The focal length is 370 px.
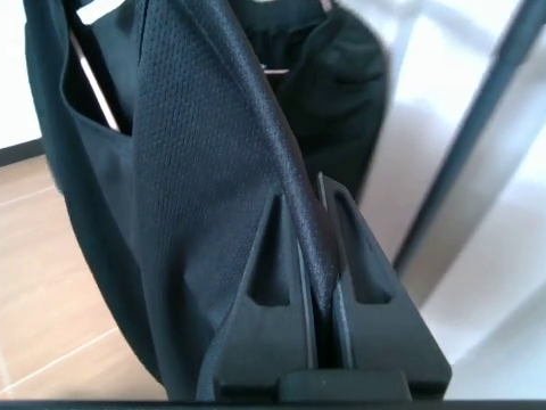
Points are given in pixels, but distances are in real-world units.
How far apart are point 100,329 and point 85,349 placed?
0.066m

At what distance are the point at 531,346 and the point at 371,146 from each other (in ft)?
1.371

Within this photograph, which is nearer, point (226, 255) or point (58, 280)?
point (226, 255)

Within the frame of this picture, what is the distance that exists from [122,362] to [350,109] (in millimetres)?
1005

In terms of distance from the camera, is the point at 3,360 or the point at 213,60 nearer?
the point at 213,60

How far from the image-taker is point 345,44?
19.26 inches

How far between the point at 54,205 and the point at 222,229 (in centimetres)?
156.7

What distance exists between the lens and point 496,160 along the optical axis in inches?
18.88

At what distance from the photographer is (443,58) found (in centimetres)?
47.9

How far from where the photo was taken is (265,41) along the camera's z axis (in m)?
0.526

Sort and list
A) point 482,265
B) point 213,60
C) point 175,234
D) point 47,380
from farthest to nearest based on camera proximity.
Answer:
1. point 47,380
2. point 482,265
3. point 175,234
4. point 213,60

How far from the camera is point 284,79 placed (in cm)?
53.0

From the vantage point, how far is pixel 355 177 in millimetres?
647

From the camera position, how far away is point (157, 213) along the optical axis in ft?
0.478

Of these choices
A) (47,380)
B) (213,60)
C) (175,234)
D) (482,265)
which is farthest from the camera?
(47,380)

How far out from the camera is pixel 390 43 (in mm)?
520

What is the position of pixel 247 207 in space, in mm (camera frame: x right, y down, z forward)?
(-9, 1, 135)

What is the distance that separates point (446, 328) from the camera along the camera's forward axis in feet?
2.370

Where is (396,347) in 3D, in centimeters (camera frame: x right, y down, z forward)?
(2.5, 2.9, 7.3)

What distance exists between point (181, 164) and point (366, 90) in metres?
0.449

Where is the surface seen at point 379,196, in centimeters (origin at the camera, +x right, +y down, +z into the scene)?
(19.8, -1.6, 68.2)

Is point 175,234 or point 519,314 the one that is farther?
point 519,314

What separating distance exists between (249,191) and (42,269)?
1.407 meters
